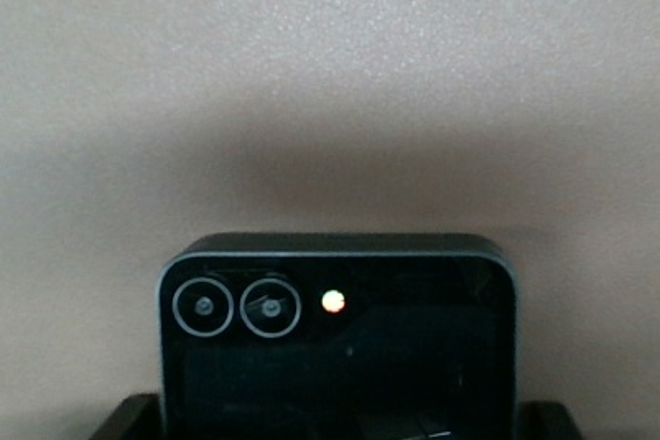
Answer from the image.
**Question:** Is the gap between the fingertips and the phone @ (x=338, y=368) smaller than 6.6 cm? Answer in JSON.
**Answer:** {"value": true}

